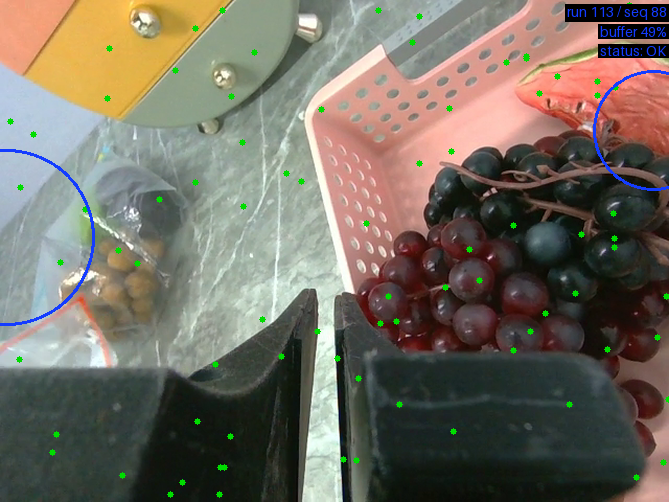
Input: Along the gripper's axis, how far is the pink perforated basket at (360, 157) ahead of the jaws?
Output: 15.4 cm along the approach axis.
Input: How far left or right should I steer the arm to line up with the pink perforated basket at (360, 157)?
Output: 1.6 cm to the right, roughly.
